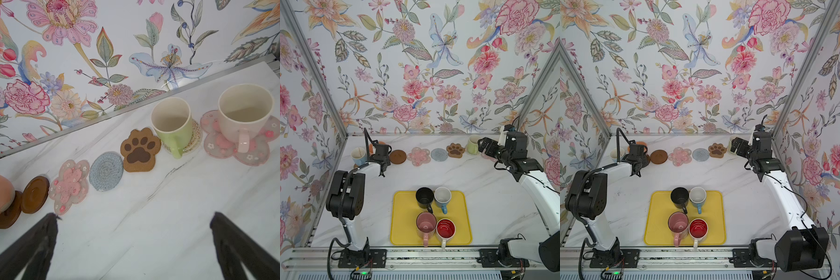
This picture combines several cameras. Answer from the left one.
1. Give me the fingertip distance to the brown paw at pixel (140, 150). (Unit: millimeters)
334 millimeters
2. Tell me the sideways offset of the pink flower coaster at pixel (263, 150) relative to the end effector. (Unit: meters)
right by 0.267 meters
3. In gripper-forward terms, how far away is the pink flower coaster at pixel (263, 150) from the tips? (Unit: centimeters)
20.2 centimeters
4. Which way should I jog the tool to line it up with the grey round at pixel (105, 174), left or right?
left
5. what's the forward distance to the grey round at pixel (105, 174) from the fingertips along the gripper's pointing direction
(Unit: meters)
0.279 meters
